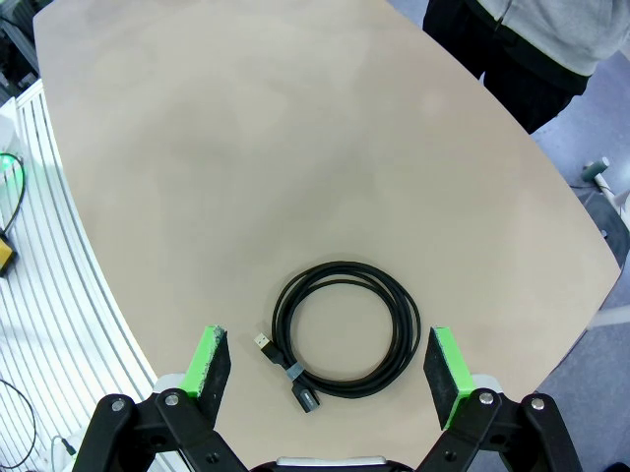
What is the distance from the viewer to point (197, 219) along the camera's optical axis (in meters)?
0.408

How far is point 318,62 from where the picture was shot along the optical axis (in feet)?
1.564

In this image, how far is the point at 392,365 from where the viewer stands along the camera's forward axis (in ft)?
1.180

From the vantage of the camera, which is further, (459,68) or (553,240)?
(459,68)

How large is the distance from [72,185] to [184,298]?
24.7cm

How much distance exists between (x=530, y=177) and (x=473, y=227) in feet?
0.431

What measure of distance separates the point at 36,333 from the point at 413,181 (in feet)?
2.254

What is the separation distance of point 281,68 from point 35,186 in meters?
0.563

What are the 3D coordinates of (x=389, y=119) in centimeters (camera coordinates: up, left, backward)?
(16.7, -9.6, -45.2)

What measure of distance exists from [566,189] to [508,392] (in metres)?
0.306

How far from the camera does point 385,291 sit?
1.262 ft

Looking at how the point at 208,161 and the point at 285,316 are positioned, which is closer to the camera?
the point at 285,316

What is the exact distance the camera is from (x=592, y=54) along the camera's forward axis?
40.1 centimetres

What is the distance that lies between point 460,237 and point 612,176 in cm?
180.9

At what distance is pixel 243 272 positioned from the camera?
0.393 metres

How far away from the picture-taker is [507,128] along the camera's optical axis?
0.458m

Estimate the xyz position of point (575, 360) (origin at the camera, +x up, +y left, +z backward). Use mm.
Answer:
(-503, -1115, -1199)

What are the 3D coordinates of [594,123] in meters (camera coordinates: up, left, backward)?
(0.703, -1.606, -1.539)

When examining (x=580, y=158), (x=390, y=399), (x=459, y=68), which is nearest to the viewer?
(x=390, y=399)

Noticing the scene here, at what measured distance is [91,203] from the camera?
0.411m

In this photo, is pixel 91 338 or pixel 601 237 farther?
pixel 91 338

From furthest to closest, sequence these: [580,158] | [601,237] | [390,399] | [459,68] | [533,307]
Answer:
[580,158] > [459,68] > [601,237] > [533,307] > [390,399]

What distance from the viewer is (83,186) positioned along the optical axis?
1.371ft
